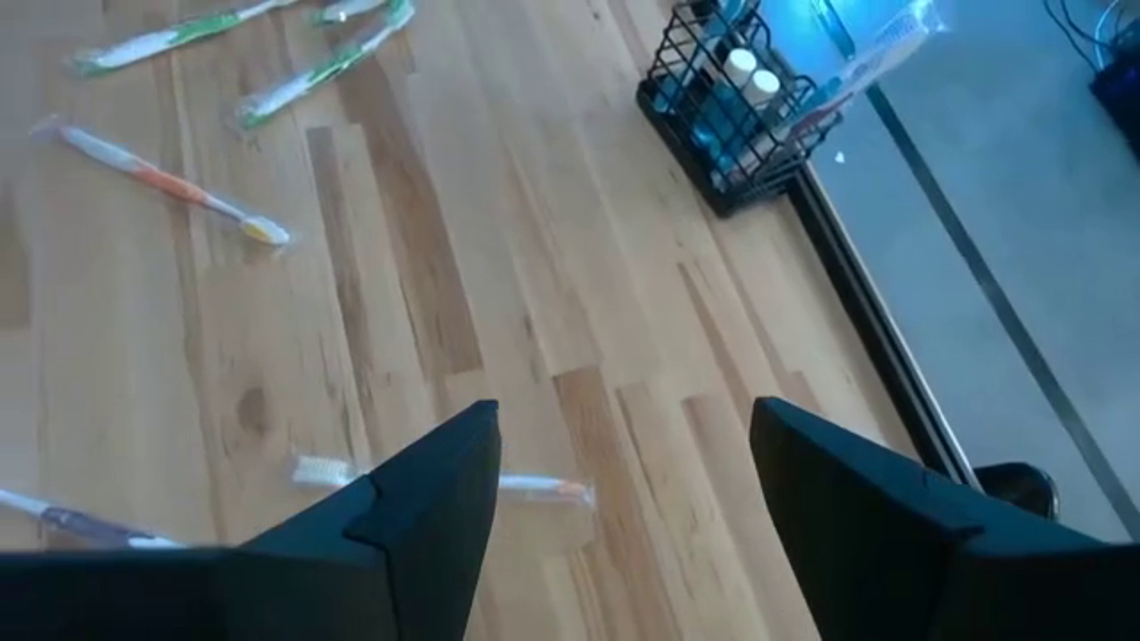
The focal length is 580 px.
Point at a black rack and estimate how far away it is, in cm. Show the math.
Location: (745, 175)
Opposite edges: (667, 144), (782, 60)
Apparent size = √((782 - 667)² + (144 - 60)²) = 142 px
Physical size ≈ 11.8 cm
Distance from the camera = focal length · physical size / apparent size = 580 · 11.8 / 142 = 48.2 cm
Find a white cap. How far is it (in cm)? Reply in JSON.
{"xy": [741, 61], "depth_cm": 46.0}
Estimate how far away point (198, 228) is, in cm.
41.4
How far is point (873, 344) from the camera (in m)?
0.497
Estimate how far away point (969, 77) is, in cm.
215.0
